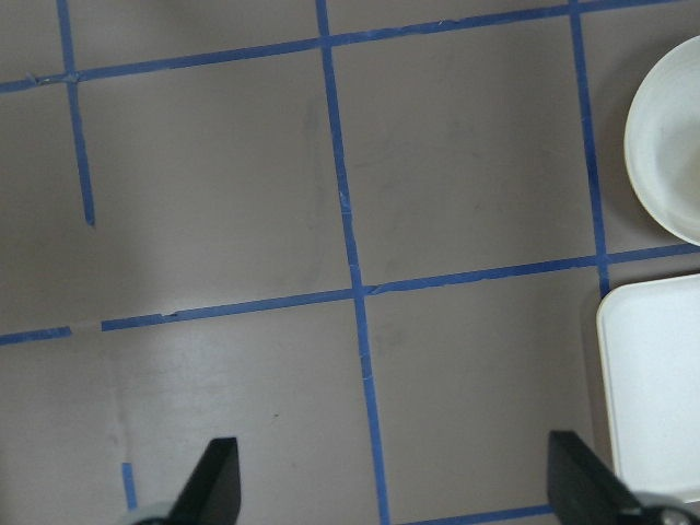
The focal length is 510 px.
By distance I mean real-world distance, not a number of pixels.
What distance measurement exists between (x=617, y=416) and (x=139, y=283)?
48.3cm

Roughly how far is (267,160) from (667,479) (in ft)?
1.649

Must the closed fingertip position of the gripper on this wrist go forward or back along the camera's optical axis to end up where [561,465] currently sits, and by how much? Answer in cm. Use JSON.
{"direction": "back", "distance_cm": 2.5}

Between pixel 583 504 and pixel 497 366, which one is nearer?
pixel 583 504

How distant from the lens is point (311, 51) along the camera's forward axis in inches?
18.91

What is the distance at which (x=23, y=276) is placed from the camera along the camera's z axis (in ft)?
1.617

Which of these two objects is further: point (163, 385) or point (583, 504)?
point (163, 385)

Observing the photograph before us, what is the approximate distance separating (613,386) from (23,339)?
57.8cm

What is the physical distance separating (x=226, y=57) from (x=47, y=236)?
0.244 metres

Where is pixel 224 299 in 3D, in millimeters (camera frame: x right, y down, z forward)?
(-124, 36, 494)

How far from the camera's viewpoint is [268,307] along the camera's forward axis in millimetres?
494

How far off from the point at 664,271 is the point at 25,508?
674 mm

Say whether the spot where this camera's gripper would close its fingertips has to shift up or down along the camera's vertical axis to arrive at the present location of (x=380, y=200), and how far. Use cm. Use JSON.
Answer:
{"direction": "up", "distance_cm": 11.7}

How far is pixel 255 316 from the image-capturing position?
495 millimetres

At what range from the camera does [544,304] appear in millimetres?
493

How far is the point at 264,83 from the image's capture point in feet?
1.582

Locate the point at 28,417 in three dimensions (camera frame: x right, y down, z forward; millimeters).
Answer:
(-320, 153, 501)

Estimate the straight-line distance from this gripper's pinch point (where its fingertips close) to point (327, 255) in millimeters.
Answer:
339

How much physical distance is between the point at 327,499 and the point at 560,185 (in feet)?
1.253

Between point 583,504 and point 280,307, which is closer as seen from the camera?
point 583,504

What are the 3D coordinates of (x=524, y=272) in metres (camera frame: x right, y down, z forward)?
(0.166, 0.010, 0.492)

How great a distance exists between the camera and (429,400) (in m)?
0.499

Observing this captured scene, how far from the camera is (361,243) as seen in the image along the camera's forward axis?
490mm

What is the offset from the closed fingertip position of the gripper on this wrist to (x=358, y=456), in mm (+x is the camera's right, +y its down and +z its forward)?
(-6, 134, 342)

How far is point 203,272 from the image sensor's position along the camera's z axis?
0.492m
